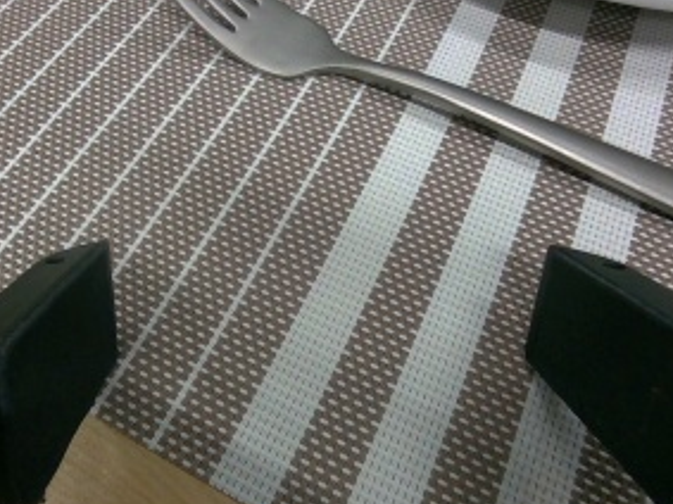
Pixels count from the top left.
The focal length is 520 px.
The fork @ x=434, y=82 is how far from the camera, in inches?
5.1 inches
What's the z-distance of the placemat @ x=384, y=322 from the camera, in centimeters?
10.5 centimeters
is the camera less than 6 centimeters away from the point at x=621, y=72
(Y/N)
N
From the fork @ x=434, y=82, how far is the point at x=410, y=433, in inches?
3.2 inches
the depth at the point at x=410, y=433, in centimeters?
9.6 centimeters
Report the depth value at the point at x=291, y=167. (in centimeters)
11.9 centimeters
